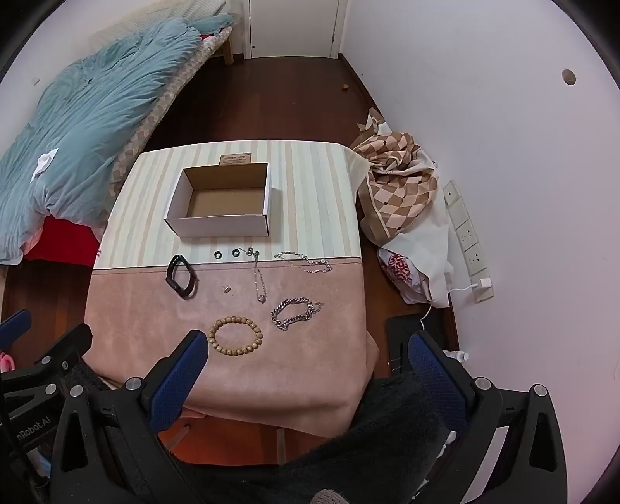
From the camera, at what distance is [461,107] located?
0.572 meters

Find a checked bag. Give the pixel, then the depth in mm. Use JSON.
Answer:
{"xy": [399, 190], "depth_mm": 807}

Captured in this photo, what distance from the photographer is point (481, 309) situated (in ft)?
2.027

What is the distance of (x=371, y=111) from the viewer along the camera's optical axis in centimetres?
95.7

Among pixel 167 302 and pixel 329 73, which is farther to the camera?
pixel 329 73

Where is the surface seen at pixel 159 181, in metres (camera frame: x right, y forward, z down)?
(-0.351, 0.463, -0.194)

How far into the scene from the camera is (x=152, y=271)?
0.383 m

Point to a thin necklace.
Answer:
(259,278)

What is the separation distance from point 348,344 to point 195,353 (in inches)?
12.23

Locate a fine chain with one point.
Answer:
[304, 263]

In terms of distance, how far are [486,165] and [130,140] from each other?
1.110m

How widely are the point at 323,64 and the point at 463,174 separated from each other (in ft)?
6.167

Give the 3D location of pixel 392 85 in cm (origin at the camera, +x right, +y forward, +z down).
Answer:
(47.1, 99.9, -98.8)

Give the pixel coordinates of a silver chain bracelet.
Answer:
(295,313)

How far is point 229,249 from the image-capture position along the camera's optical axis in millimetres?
413

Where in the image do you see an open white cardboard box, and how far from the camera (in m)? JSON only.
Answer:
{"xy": [221, 227], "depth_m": 0.387}

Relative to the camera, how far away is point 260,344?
0.356 m

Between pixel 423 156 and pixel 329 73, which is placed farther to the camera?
pixel 329 73

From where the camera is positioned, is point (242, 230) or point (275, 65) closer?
point (242, 230)

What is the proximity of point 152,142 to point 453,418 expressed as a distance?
1.666 meters

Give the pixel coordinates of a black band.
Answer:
(181, 276)

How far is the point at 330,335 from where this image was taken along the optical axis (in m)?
0.370

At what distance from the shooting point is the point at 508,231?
1.628ft
